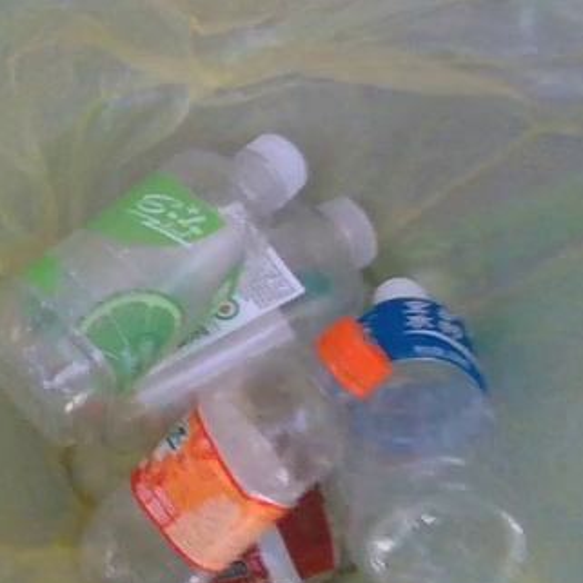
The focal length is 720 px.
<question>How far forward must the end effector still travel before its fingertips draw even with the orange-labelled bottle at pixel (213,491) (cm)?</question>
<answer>13.3 cm</answer>
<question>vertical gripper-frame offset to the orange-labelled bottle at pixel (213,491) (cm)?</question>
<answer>15.2 cm down</answer>
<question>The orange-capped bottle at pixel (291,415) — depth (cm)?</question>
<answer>29.0 cm</answer>
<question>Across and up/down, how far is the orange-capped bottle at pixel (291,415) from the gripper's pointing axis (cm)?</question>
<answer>0.6 cm right, 13.3 cm down</answer>
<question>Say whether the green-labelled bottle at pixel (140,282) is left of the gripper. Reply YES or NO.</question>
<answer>YES</answer>
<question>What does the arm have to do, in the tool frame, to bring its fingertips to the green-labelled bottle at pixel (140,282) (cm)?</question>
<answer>5.0 cm left, 6.9 cm down, 15.4 cm forward</answer>
